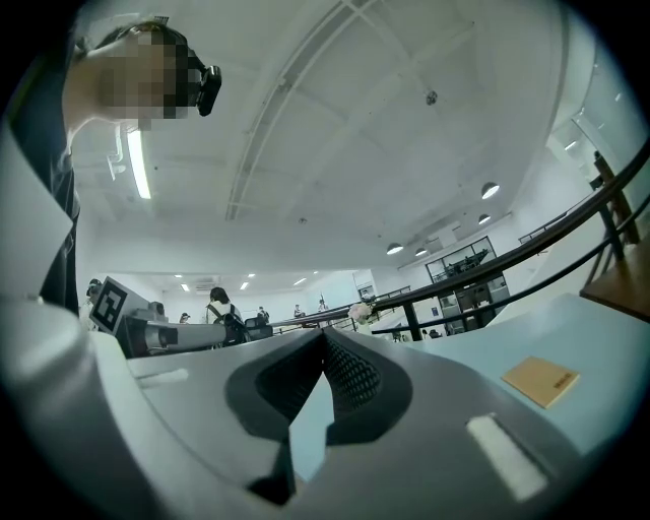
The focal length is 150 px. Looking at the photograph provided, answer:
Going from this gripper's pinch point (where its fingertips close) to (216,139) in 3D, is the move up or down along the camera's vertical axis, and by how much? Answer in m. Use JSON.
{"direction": "up", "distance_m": 1.922}

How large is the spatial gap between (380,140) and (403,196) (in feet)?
7.255

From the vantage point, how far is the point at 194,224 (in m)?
3.072

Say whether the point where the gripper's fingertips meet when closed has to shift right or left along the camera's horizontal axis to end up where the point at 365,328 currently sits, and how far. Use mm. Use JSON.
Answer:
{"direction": "right", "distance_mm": 251}

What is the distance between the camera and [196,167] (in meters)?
2.087

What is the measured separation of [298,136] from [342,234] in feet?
11.746

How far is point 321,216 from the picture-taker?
4.555m

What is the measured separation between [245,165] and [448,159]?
4.919m

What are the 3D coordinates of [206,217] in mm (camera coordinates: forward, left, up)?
(3244, 2912, 971)

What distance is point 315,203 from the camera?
4004 millimetres

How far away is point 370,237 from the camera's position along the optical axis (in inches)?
242.82

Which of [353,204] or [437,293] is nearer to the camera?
[437,293]

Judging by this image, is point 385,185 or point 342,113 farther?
point 385,185

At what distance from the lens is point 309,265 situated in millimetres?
4690

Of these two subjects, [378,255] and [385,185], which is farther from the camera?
[378,255]

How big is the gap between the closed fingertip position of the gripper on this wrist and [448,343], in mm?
789

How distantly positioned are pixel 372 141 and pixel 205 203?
150.43 inches

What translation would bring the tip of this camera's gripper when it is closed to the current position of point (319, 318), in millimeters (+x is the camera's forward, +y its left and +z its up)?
(1612, 44, -663)

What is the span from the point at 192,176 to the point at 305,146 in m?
2.233

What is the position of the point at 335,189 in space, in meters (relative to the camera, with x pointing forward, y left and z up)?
(3.669, -0.296, 1.688)

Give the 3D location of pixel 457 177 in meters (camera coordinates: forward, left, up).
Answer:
(3.652, -4.232, 2.523)

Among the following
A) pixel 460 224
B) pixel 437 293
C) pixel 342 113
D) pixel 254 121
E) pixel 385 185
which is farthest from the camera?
pixel 460 224

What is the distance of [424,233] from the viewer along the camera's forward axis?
658.3 centimetres

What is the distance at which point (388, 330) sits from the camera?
1126 mm

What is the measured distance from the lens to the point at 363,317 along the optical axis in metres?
0.849

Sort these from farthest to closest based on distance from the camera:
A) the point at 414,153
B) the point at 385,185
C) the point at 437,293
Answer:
the point at 385,185 > the point at 414,153 > the point at 437,293

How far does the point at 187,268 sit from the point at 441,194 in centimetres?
776.2
